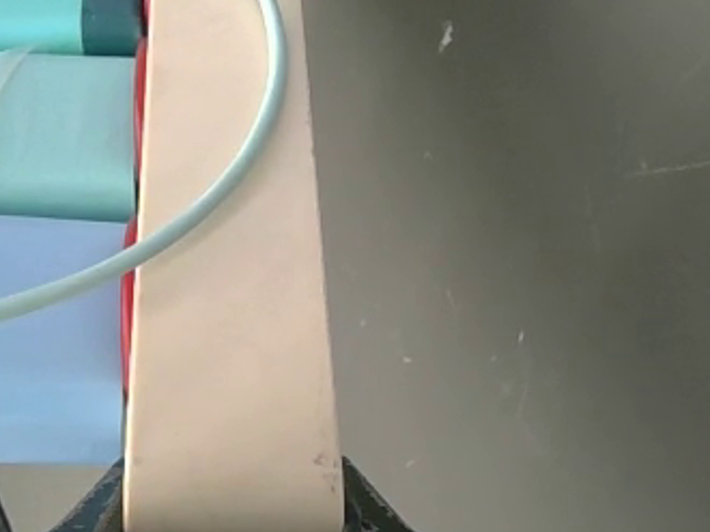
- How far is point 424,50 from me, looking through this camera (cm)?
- The depth of point 424,50 is 22.8 cm.
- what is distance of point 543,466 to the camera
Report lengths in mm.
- Point 543,466 sits 189 mm from the camera.
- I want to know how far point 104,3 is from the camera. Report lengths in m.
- Point 104,3 appears at a camera distance of 0.179 m.
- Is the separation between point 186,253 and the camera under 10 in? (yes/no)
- Yes.
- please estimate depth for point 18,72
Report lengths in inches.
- From the viewpoint of this photo, point 18,72 is 6.5 in away.
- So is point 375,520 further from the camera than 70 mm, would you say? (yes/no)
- Yes.
